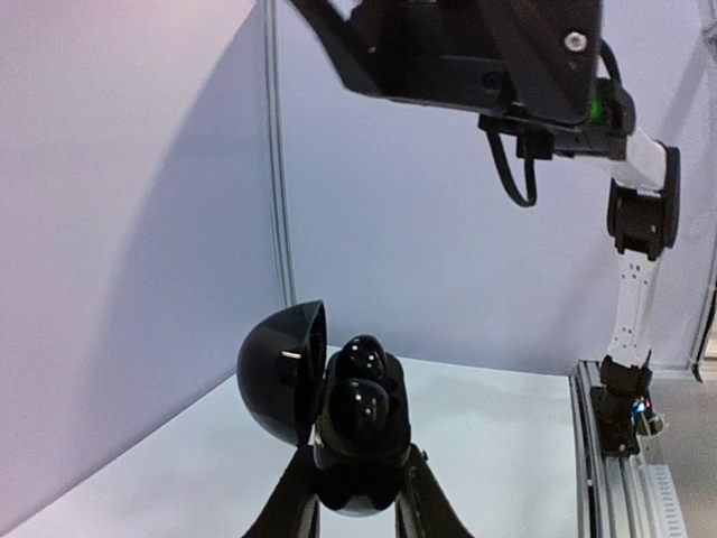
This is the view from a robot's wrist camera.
Depth order question: does pixel <636, 42> come after pixel <250, 359> going away from the camera? Write 1 for yes and 0 for no.
1
Is pixel <55, 446> out past 200 mm from the camera? Write 1 for yes and 0 for no.
1
What distance separates pixel <522, 482> from the camera, in millimeters? Just the number.
454
camera to pixel <397, 107> distance pls
I need it in millimeters. Just the number.
768
From the camera, how far is pixel <281, 463>, in millimeters? Just the number.
535
